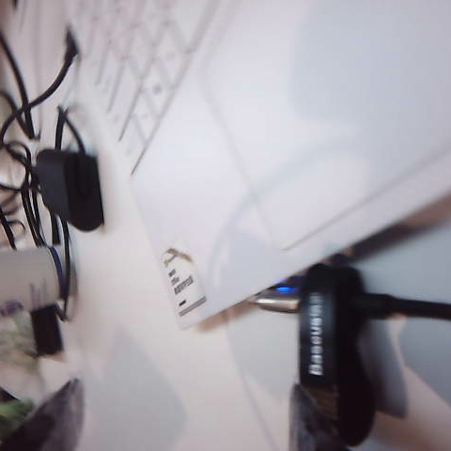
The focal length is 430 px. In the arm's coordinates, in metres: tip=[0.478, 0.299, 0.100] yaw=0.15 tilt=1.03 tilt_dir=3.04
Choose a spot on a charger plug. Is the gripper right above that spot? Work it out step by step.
Charger plug: pixel (333, 357)
Where the gripper would land: (317, 340)
Gap right in the image: about 0.006 m
Gap up in the image: about -0.002 m
Image right, in the arm's axes = (cos(yaw), sin(yaw)) = (cos(0.15), sin(0.15)) = (0.989, 0.149)
Image up, in the arm's axes = (-sin(yaw), cos(yaw)) = (-0.149, 0.989)
Move = gap right * image right + gap up * image up = 0.006 * (0.989, 0.149) + (-0.002) * (-0.149, 0.989) = (0.006, -0.001) m
New position = tip + move = (0.478, 0.299) + (0.006, -0.001) = (0.484, 0.298) m
Length of the move = sqrt(0.006^2 + (-0.001)^2) = 0.006 m
Lined up (within 0.02 m)? 0.006 < 0.02, so yes
